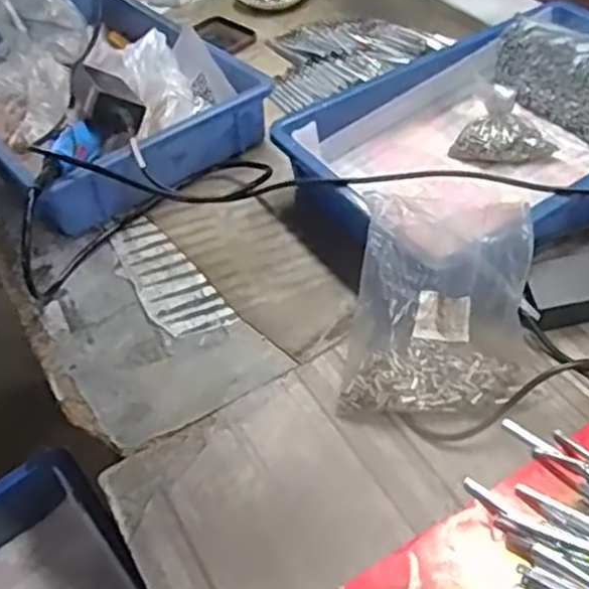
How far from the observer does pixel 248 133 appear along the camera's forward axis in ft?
2.776

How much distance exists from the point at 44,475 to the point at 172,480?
0.196 meters

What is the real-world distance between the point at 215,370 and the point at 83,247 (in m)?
0.224

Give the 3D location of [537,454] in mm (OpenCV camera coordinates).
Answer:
(186, 123, 546)

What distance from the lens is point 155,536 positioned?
545 millimetres

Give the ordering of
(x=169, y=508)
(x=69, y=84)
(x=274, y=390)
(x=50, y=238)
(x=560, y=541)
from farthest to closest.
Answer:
(x=69, y=84) → (x=50, y=238) → (x=274, y=390) → (x=169, y=508) → (x=560, y=541)

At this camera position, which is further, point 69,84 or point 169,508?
point 69,84

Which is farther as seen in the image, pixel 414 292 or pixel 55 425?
pixel 55 425

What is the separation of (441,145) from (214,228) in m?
0.274

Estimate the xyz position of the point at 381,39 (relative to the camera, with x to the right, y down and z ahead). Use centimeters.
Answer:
(11.3, -33.2, 94.3)

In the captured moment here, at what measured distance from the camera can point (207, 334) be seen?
0.677m

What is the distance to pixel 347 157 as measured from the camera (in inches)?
32.00

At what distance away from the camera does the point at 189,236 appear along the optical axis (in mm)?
772

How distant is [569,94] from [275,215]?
35.4 centimetres

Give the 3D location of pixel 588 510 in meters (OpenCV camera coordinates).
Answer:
(0.206, 0.151, 0.496)

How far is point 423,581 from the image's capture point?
49.7 centimetres

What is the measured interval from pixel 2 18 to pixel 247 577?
0.742 metres

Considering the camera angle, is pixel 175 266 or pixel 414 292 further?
pixel 175 266

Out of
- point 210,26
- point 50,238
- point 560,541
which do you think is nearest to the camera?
point 560,541

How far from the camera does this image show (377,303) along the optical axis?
59.0cm

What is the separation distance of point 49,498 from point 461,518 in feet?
1.347

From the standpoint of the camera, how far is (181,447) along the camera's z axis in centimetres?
59.8

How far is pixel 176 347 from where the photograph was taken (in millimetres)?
670
